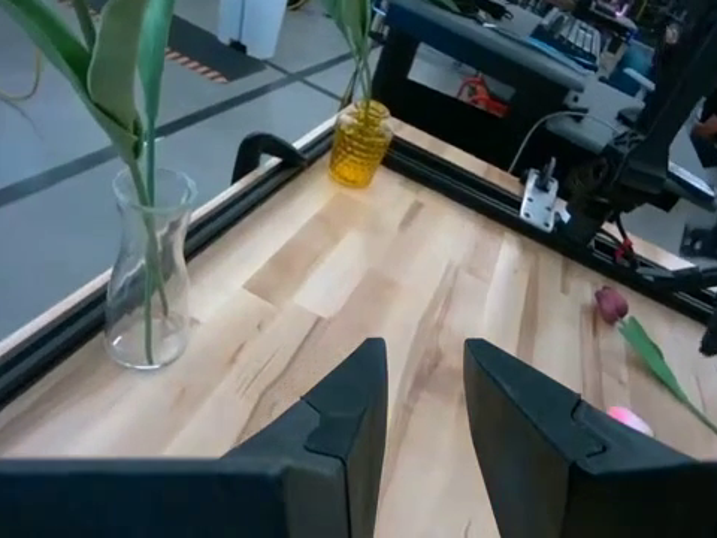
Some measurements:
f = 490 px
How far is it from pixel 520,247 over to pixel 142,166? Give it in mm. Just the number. 510
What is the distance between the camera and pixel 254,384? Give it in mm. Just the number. 373
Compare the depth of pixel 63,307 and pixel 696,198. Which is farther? pixel 696,198
